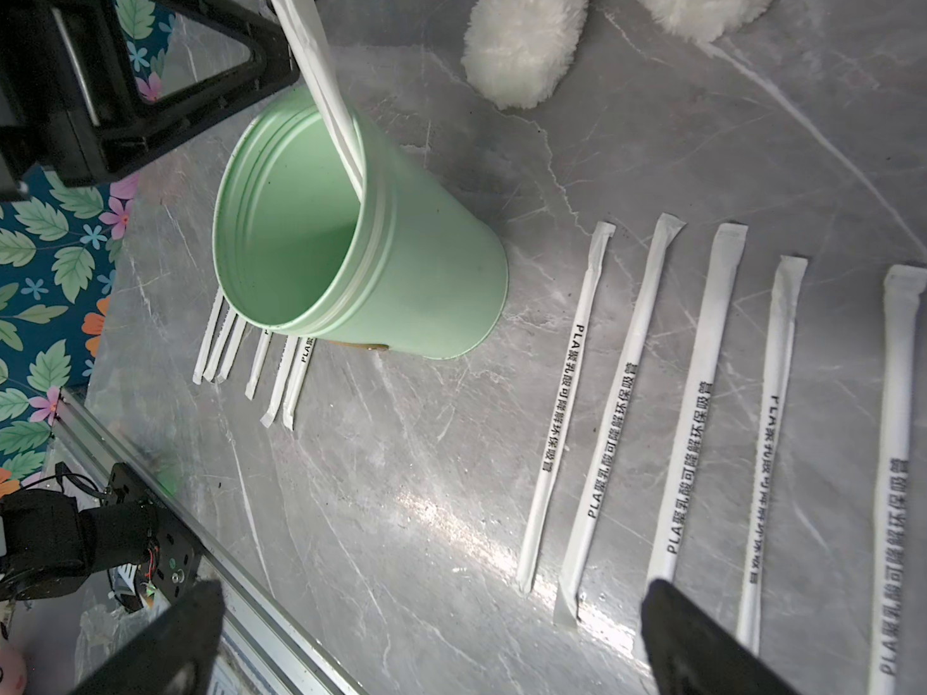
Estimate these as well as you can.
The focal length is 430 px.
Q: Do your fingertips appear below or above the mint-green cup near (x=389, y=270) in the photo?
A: below
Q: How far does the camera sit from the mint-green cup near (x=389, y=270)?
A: 7.5 inches
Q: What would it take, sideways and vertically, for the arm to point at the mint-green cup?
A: left: 0.6 inches; up: 1.5 inches
